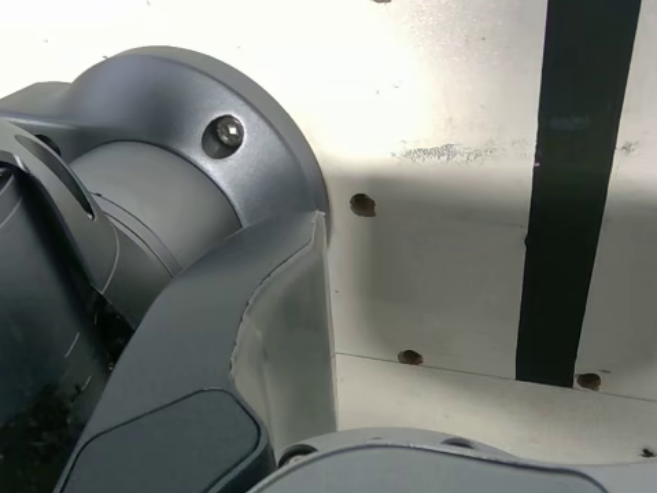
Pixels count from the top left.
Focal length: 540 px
- dist pixel 468,339 to the narrow black strip located at 576,157 (cm)?
= 7.9
- Give me the range from the camera to the narrow black strip located at 576,157. Answer in cm.
= 14.9
- What depth does the camera see pixel 209,304 at (cm)?
= 8.9
- What depth does the camera see pixel 543,433 at (cm)?
= 21.4
- Along the viewing direction, how far away is pixel 99,183 (cm)?
= 14.5
